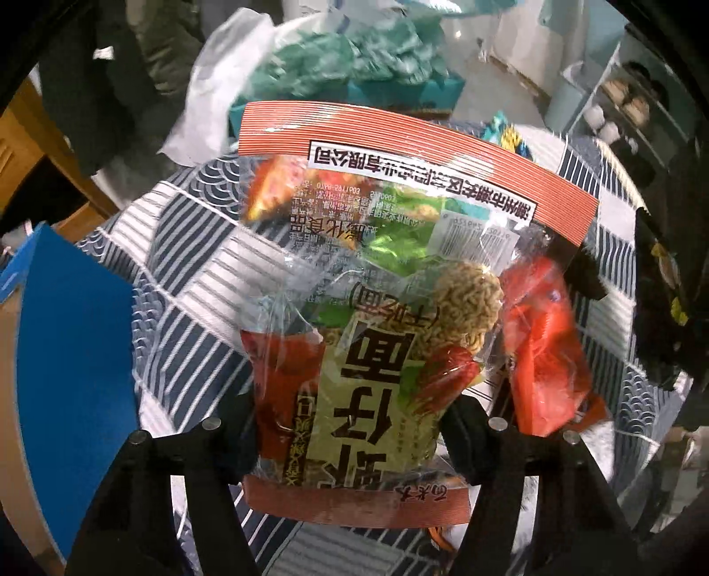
camera distance difference the spot at <179, 501> vs the spot at <347, 461>:
0.035 meters.
which nearer the spot at <493, 95> vs the spot at <225, 291>:
The spot at <225, 291>.
the spot at <422, 146> distance from lens:
0.064 meters.
the spot at <371, 81> z distance from camera:
0.249 meters.
depth at the spot at <347, 430>:
0.088 meters.
the spot at <347, 430> / the spot at <371, 81> distance:
0.347 meters.
